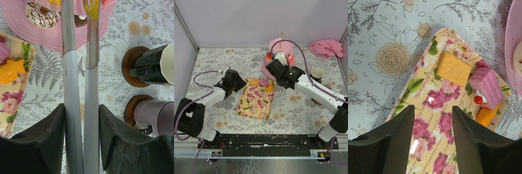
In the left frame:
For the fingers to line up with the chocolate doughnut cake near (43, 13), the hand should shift 76 mm to the left.
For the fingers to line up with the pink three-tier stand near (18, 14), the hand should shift 128 mm to the left.
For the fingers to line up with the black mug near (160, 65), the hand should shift 146 mm to the right.
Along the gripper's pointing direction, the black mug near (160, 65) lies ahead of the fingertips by 142 mm.
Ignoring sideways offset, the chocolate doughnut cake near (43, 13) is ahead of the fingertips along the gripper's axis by 223 mm.
